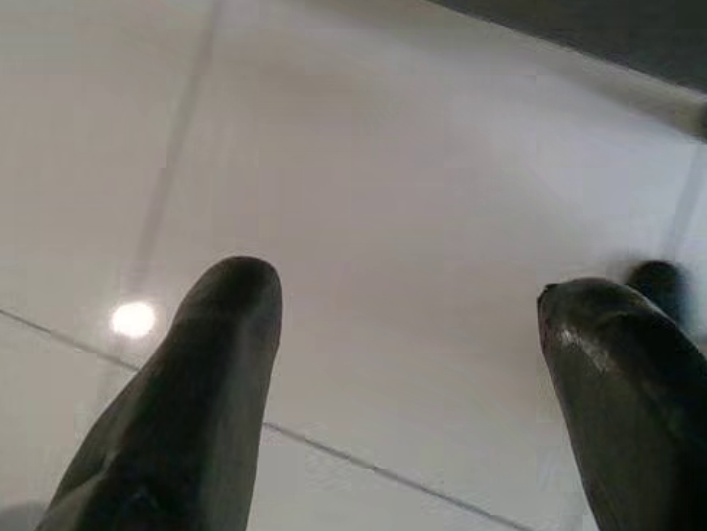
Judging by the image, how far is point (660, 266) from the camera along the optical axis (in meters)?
0.620

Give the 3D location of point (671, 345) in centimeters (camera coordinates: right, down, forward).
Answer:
(4.0, 1.0, 7.3)

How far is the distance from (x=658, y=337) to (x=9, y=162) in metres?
0.951

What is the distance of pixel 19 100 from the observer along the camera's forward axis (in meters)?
0.837

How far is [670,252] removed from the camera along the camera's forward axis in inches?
24.36

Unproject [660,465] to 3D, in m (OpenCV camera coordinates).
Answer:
(0.035, 0.023, 0.068)

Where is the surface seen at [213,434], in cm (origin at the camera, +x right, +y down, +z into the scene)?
(-1.6, 1.9, 6.6)

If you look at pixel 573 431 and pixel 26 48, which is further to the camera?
pixel 26 48

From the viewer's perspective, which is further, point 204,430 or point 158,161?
point 158,161

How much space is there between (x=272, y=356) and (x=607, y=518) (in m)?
0.056

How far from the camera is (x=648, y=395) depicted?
0.069m

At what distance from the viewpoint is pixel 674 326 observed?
7.8cm

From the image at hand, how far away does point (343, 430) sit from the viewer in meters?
0.708

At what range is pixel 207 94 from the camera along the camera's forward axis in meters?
0.736

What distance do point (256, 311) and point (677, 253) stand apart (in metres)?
0.642

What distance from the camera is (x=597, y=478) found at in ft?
0.274

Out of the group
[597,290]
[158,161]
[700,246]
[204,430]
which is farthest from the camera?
[158,161]

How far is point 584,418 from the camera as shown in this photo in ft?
0.285

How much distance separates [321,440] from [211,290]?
25.94 inches

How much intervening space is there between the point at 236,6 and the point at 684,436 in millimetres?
770

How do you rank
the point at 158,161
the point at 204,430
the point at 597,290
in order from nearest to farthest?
1. the point at 204,430
2. the point at 597,290
3. the point at 158,161

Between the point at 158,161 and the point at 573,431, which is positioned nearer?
the point at 573,431
